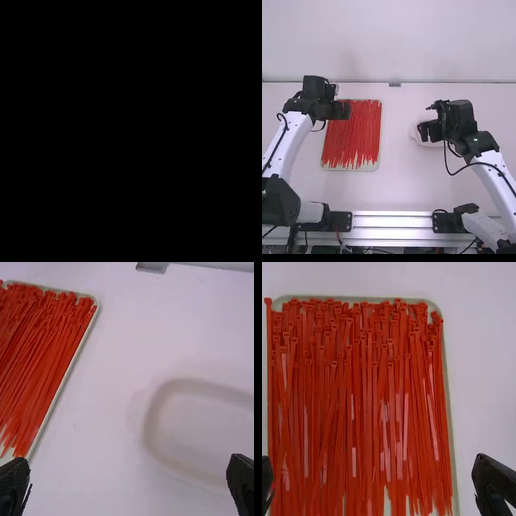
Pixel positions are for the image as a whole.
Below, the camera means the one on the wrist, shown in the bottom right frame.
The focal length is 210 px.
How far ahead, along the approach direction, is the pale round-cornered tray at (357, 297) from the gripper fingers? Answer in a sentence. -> The axial distance from the jaws to the pale round-cornered tray at (357, 297) is 0.271m.
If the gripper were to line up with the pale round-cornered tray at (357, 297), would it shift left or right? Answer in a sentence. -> Horizontally, the pale round-cornered tray at (357, 297) is offset from the gripper to the left.
